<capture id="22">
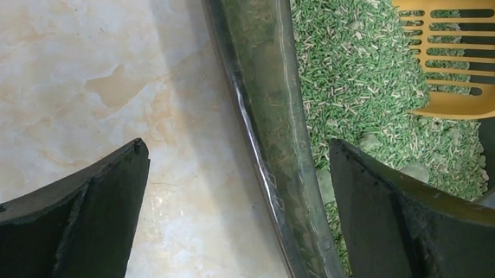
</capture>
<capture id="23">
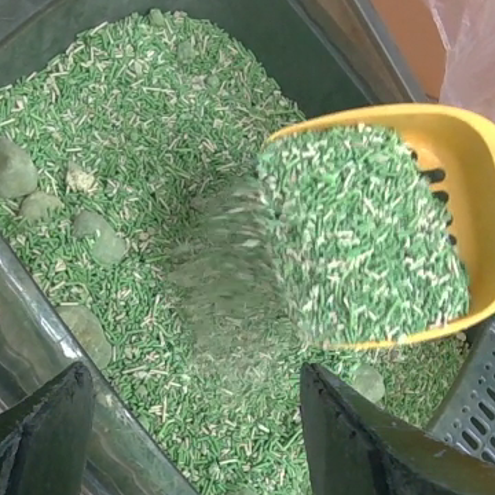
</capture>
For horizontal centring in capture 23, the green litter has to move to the right.
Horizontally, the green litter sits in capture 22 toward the right.
